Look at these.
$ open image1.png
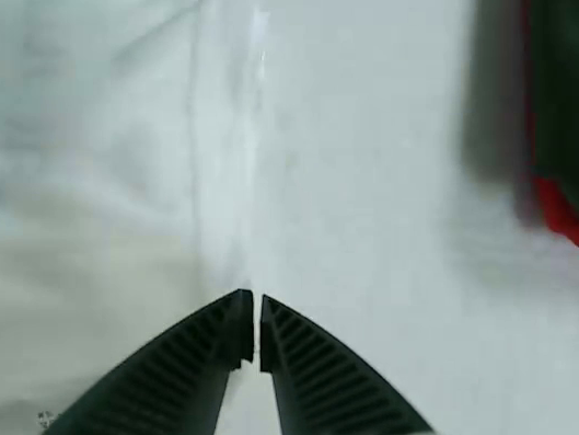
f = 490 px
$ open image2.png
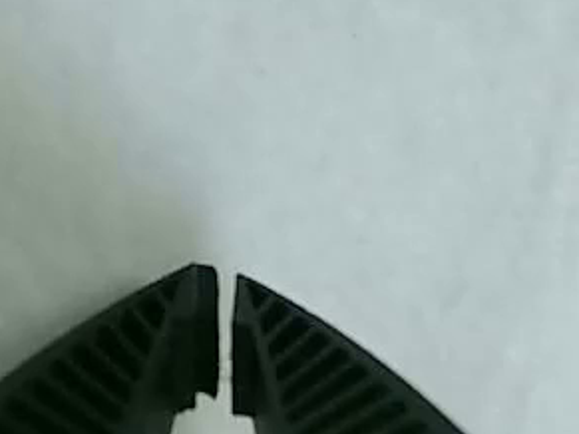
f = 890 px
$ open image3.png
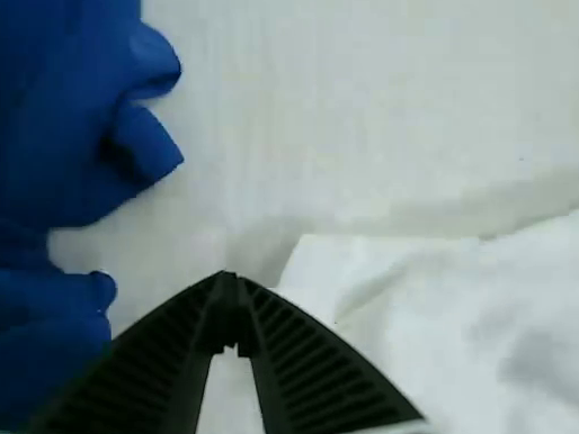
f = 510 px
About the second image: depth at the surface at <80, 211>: 128 mm
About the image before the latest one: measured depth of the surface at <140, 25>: 128 mm
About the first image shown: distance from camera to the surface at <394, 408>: 87 mm
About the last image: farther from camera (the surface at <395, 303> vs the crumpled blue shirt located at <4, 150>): the surface at <395, 303>
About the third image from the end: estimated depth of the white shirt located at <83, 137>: 180 mm
